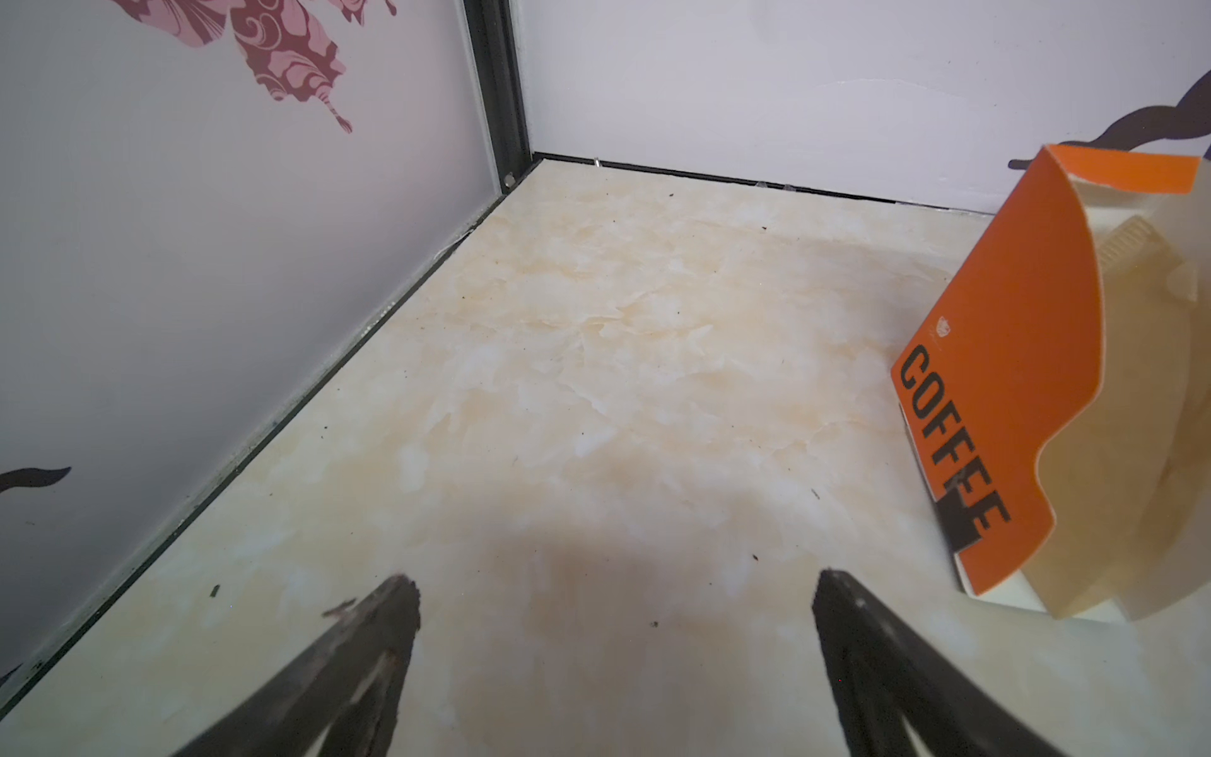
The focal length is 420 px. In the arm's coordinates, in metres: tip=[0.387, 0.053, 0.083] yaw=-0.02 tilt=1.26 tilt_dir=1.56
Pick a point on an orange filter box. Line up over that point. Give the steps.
Orange filter box: pixel (1010, 393)
Going straight down, the gripper lands at: (612, 683)
Error right in the image ≈ 0.145 m
Error up in the image ≈ 0.069 m
Image right, in the arm's axes = (cos(yaw), sin(yaw)) = (cos(-0.02), sin(-0.02)) = (1.000, -0.020)
Image up, in the arm's axes = (-sin(yaw), cos(yaw)) = (0.020, 1.000)
Move = error right × image right + error up × image up = 0.145 × (1.000, -0.020) + 0.069 × (0.020, 1.000) = (0.146, 0.066) m
Goal = tip + move = (0.387, 0.053) + (0.146, 0.066) = (0.533, 0.119) m
Distance to move = √(0.146² + 0.066²) = 0.160 m
Lined up before the move (within 0.02 m)? 0.160 ≥ 0.02, so no
